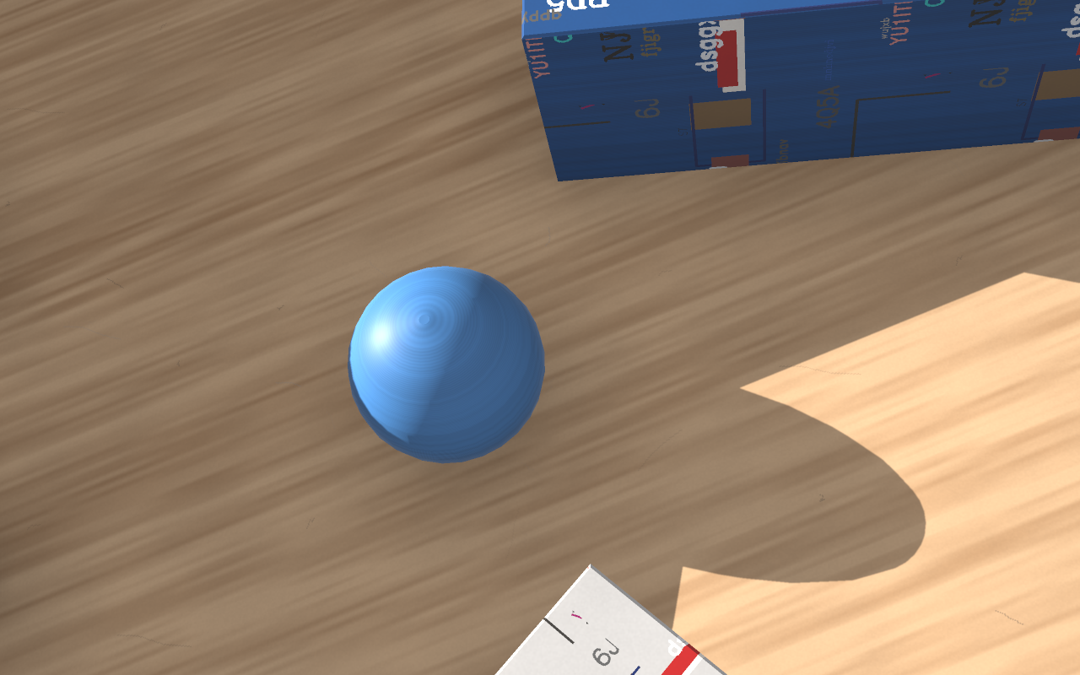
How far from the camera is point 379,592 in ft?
1.267

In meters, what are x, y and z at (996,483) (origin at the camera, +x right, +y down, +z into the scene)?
(0.128, 0.041, 0.373)

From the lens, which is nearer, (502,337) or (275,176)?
(502,337)

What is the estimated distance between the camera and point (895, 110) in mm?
404

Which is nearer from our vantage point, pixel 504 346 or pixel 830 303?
pixel 504 346

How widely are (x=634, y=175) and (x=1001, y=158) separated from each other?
11.6cm

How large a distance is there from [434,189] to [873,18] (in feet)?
0.509

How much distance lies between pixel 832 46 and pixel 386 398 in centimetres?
16.0

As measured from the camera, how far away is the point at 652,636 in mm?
293

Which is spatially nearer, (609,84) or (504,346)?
(504,346)

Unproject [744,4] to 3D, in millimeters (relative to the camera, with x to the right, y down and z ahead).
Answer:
(57, -92, 368)

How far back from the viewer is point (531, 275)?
426 millimetres

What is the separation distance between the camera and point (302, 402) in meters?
0.418

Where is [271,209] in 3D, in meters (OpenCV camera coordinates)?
(-0.092, -0.044, 0.454)

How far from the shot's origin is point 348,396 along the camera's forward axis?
41.7 centimetres

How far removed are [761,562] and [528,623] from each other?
68 millimetres

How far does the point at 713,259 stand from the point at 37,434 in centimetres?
22.4

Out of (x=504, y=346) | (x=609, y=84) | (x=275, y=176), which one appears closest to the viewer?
(x=504, y=346)

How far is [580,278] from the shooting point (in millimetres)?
423

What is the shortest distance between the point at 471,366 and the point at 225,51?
0.199 metres

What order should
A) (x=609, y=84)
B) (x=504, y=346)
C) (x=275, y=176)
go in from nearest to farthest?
1. (x=504, y=346)
2. (x=609, y=84)
3. (x=275, y=176)

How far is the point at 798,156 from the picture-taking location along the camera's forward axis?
426mm

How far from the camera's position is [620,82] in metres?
0.393
